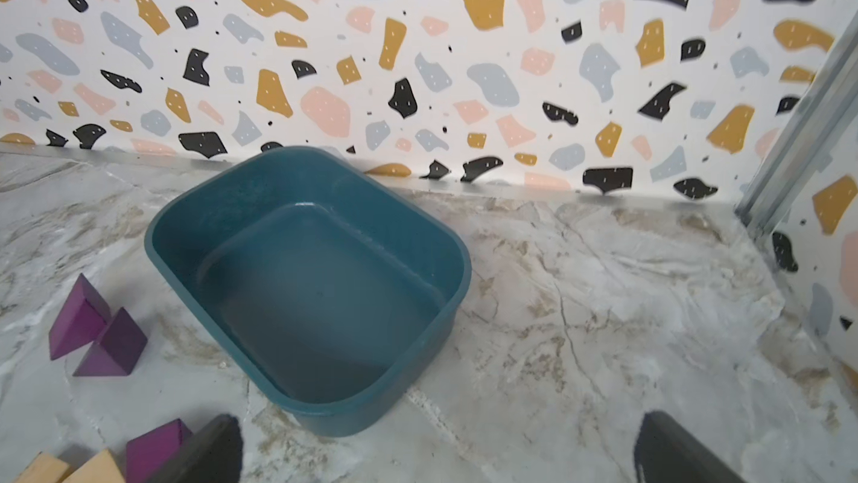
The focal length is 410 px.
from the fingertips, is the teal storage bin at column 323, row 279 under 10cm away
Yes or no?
no
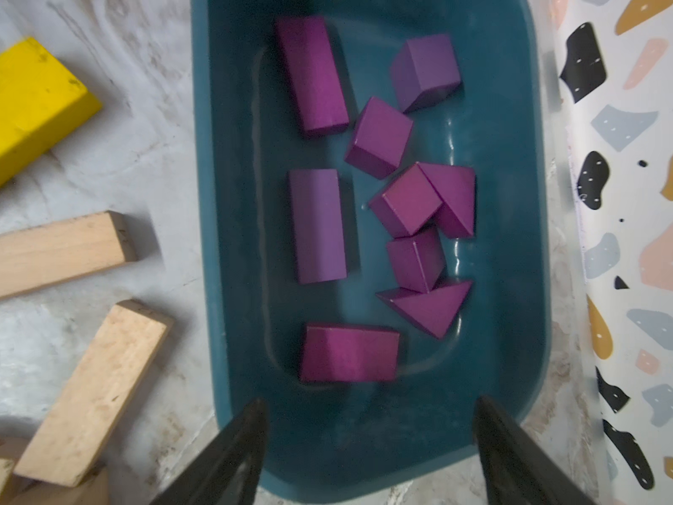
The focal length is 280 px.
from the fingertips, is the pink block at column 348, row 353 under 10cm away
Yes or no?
yes
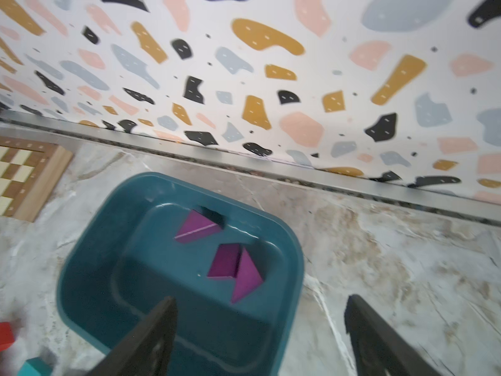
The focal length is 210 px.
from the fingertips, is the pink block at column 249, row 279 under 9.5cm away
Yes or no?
no
